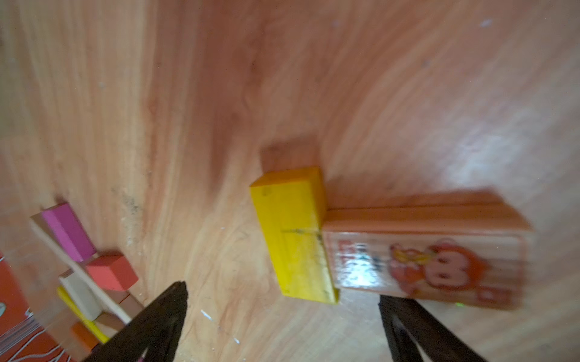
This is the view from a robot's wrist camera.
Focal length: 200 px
Say whether the yellow block at (288, 199) is less than 90mm from the pincer tips. -> yes
Tell me whether the magenta block at (59, 216) is left or right of the end effector. Reply in plain English. -> Left.
Does the red block at (109, 269) appear on the left or right relative to the tool tip? Reply in plain English. -> Should be left.
How much approach distance remains between the fingertips and the magenta block at (59, 216)? Reply in plain English. -> 108mm forward.
Along the gripper's pointing direction, would the red block at (109, 269) lie beyond a 30mm advance? -> yes
